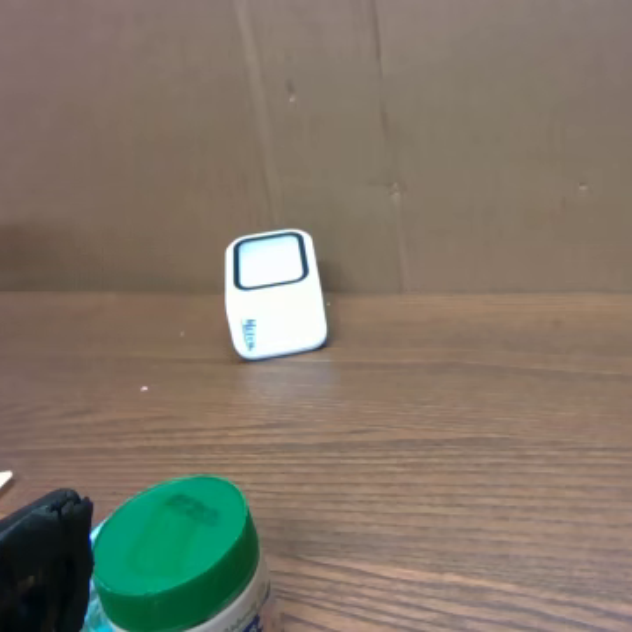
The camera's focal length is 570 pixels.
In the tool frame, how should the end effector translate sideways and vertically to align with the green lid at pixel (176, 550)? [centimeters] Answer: Left 8.8 centimeters, then down 11.1 centimeters.
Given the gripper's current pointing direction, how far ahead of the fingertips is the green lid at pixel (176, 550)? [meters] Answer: About 0.096 meters.
